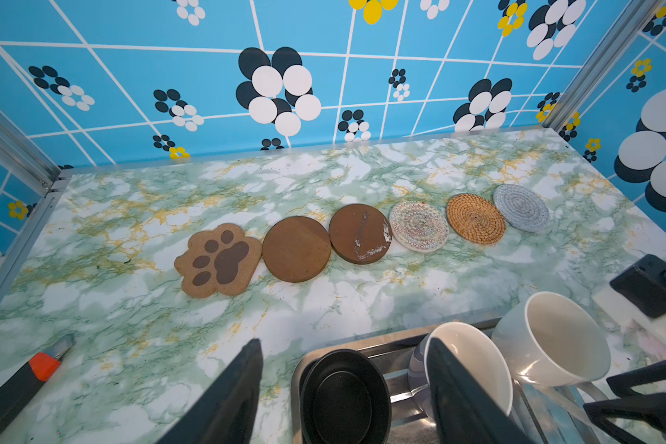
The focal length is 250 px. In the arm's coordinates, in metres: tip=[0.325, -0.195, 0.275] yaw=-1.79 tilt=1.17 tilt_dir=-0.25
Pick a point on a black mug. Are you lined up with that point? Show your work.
Black mug: at (343, 399)
Spot straight below the gripper: (324, 406)
Offset right in the picture ≈ 0.021 m
Offset up in the picture ≈ 0.006 m
Picture right, in the arm's axes = (cos(yaw), sin(yaw)) = (cos(-1.79), sin(-1.79)) = (-0.217, -0.976)
Picture up, in the arm's axes = (-sin(yaw), cos(yaw)) = (0.976, -0.217)
Move = offset right × picture right + offset up × picture up = 0.021 × (-0.217, -0.976) + 0.006 × (0.976, -0.217) = (0.001, -0.022) m
Goal = tip + move = (0.325, -0.195) + (0.001, -0.022) = (0.326, -0.217) m
Distance to move = √(0.001² + (-0.022)²) = 0.022 m
Lined up (within 0.02 m)? 0.022 ≥ 0.02, so no
